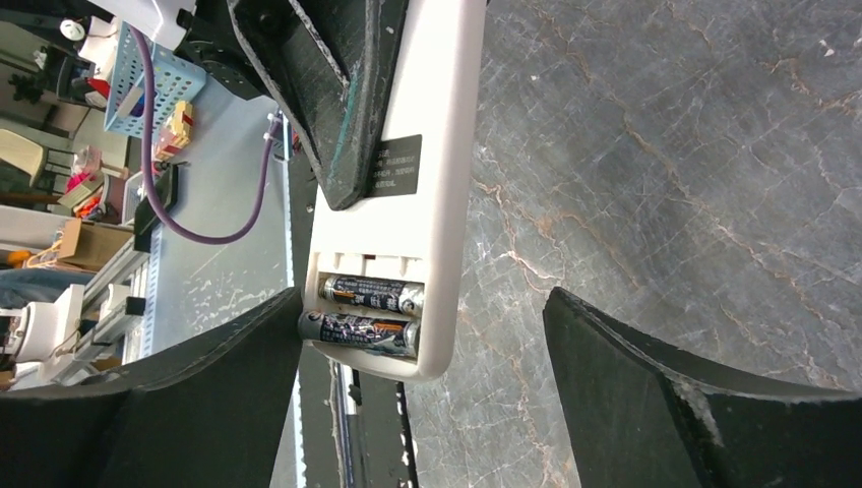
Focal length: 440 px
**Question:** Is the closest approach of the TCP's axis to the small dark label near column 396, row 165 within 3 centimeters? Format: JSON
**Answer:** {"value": false}

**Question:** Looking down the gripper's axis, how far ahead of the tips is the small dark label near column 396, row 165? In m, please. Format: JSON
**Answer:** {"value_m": 0.014}

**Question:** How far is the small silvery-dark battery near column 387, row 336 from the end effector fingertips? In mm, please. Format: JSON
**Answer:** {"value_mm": 32}

